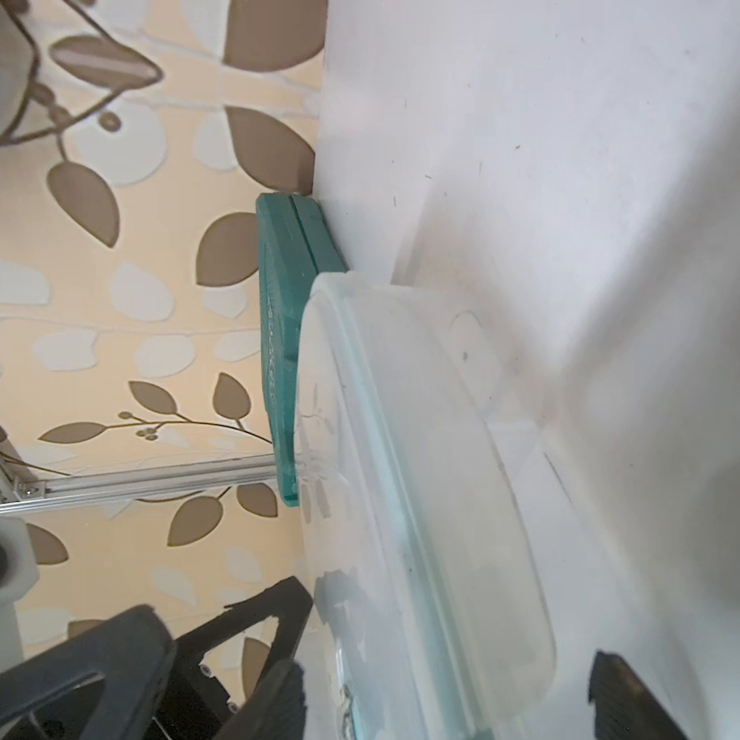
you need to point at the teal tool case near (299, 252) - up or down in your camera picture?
Up
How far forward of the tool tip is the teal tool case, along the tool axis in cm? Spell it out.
Thirty-four centimetres
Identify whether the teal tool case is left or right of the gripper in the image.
Left
